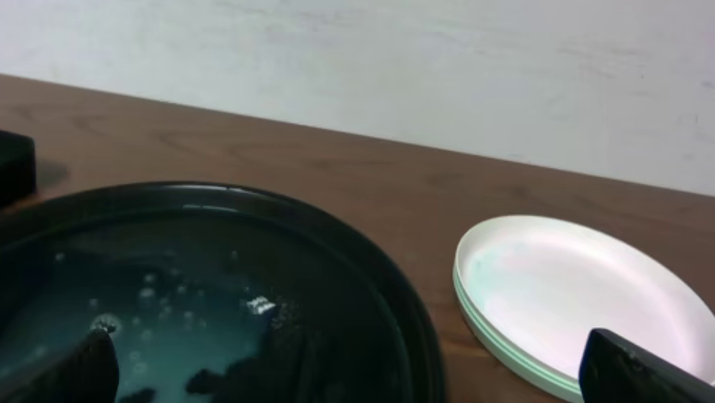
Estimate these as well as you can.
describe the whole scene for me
a large dark round tub holding liquid with some bubbles sits on a brown wood-look surface, with a small stack of pale plates to its right. a whitish wall runs along the back, and part of a black object shows at the left edge. two dark gripper tips poke in from the bottom.
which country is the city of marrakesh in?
morocco
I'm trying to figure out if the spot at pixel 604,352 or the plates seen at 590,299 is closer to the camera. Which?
The spot at pixel 604,352.
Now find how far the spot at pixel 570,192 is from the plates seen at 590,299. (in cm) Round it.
19 cm.
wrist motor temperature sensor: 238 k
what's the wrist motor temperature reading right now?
the wrist motor temperature reads 238 k.
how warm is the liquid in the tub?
can't tell its temperature just from a photo.
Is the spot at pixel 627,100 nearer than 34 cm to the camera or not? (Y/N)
N.
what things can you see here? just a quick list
big dark round tub with bubbly liquid, stacked pale plates, brown wooden surface, light wall, black object at the left edge, dark gripper tips
